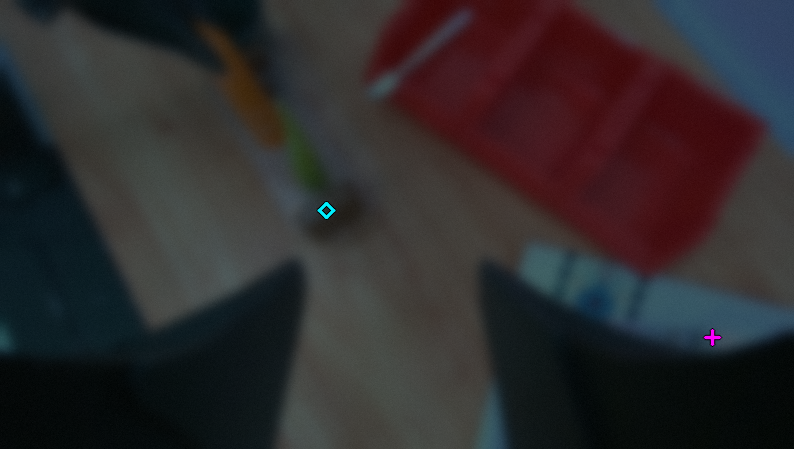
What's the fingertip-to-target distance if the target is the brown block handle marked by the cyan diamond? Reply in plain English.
Roughly 21.3 centimeters.
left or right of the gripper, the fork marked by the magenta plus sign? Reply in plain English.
Right.
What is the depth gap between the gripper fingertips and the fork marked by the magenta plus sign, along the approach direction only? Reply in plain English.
Looks like 8.9 centimeters.
